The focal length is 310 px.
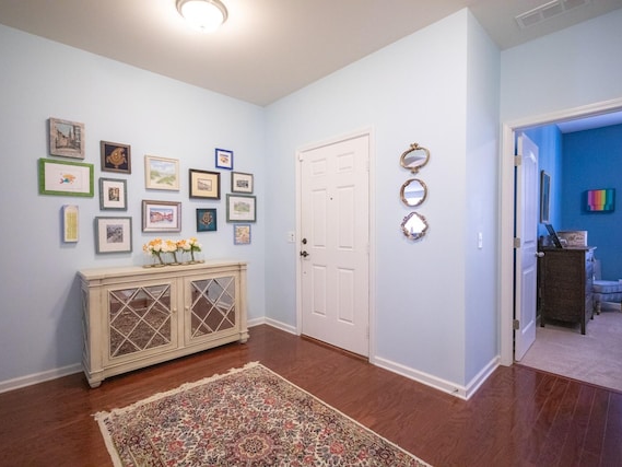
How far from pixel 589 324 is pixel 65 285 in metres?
5.80

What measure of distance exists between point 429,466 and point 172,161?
3.27 meters

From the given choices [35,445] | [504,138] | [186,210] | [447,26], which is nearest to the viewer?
[35,445]

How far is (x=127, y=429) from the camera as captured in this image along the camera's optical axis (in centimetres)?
189

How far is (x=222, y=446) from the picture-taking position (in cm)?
174

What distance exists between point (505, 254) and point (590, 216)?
3.70 metres

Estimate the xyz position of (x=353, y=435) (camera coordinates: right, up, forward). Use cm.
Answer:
(25, -121, 183)

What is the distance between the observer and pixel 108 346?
246cm

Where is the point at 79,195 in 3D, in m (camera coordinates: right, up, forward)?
(-2.03, 0.34, 2.65)

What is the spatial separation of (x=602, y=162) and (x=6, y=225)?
25.0 ft

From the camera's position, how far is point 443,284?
237cm

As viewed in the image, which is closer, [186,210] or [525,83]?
[525,83]

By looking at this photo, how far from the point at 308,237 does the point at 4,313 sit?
2.68 metres

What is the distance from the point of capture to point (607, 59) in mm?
2255

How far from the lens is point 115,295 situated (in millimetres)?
2467

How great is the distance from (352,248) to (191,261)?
5.33 ft

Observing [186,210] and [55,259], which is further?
[186,210]

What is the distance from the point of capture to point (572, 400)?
7.29ft

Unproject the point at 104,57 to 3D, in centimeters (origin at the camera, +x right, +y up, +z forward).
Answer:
(-190, 162, 279)

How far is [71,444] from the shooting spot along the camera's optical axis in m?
1.77

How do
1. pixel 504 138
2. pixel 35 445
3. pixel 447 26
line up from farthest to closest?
pixel 504 138
pixel 447 26
pixel 35 445

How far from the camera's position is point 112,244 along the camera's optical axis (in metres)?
2.82

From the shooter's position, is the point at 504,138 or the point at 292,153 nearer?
the point at 504,138
